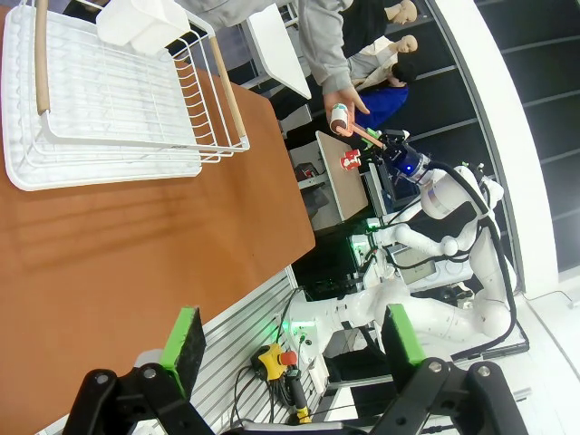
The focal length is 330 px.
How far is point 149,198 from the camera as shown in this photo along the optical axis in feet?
1.704

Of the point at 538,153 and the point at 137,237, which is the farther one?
the point at 538,153

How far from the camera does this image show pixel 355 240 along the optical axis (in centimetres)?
206.3

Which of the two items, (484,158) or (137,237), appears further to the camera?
(484,158)

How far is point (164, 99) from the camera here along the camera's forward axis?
61.8 centimetres

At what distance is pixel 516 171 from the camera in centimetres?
315.3

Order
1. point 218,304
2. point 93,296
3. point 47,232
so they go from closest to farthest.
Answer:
point 47,232 → point 93,296 → point 218,304

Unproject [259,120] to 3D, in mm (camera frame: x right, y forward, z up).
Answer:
(-100, 1058, 341)

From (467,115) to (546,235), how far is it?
177.2 cm

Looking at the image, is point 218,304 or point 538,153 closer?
point 218,304

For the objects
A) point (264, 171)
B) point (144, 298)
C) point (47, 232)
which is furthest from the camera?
point (264, 171)

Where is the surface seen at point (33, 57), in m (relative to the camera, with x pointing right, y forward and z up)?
(-0.379, 0.331, 0.243)

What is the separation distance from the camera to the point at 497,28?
2.881m

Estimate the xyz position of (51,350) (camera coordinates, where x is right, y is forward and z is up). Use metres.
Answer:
(-0.276, 0.288, -0.148)

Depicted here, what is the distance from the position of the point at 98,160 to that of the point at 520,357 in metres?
3.083

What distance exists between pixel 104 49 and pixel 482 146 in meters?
4.119

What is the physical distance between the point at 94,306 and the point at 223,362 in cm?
40.1

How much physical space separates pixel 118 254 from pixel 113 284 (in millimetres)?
46

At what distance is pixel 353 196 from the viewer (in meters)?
2.388

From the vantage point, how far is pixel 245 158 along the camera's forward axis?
2.904ft

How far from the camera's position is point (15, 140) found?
305 millimetres

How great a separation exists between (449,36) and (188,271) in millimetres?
4012

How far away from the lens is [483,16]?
114.31 inches
